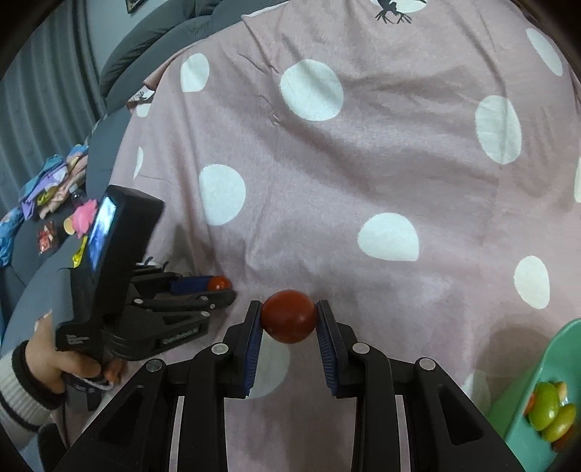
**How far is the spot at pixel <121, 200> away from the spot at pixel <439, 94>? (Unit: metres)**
0.27 metres or so.

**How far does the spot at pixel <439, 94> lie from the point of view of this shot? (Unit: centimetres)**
Roughly 14 centimetres from the viewpoint.

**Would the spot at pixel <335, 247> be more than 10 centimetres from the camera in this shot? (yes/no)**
Yes

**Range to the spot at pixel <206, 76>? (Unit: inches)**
Roughly 9 inches from the viewpoint.

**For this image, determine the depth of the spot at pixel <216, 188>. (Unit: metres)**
Its depth is about 0.24 metres.

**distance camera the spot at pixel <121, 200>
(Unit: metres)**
Maybe 0.10 metres.

